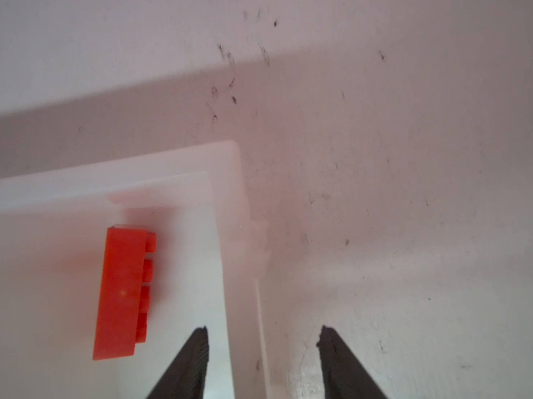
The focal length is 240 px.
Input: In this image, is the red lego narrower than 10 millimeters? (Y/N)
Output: N
